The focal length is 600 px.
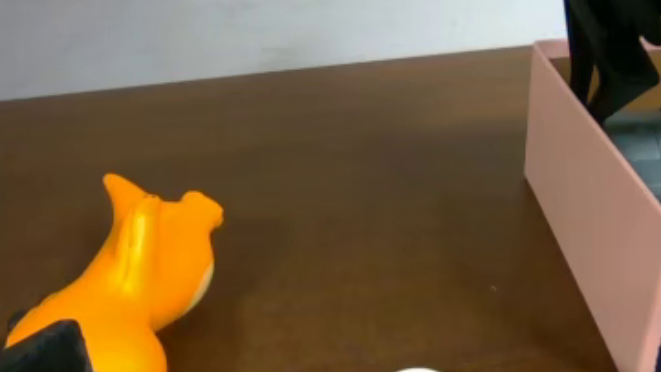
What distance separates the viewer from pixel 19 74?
0.615m

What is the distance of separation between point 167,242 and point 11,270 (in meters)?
0.153

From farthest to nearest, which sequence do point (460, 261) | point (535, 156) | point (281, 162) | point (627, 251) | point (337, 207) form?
point (281, 162)
point (337, 207)
point (535, 156)
point (460, 261)
point (627, 251)

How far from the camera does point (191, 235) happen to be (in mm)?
325

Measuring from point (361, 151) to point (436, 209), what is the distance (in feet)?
0.319

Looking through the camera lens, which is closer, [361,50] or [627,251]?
[627,251]

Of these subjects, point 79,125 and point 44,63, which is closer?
point 79,125

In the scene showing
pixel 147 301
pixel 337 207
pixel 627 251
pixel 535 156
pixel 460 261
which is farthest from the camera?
pixel 337 207

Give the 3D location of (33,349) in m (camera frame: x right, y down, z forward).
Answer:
(-0.040, 0.022, 0.087)

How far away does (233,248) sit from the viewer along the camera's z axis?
393 millimetres

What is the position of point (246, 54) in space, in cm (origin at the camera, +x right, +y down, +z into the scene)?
(-8.5, -13.5, 61.0)

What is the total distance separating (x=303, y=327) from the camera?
1.086 ft

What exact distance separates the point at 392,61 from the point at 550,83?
294 mm

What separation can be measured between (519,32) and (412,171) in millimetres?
260

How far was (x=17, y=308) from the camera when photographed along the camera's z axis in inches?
14.58

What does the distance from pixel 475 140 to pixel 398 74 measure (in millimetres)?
147

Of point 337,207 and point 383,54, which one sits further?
point 383,54

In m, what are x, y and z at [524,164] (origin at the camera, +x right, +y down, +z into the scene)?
(0.141, -0.016, 0.421)

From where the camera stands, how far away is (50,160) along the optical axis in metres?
0.513

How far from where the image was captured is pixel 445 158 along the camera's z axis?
0.451 meters

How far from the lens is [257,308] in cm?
34.6

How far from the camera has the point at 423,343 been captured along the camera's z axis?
0.311 m

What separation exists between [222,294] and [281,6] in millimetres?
329
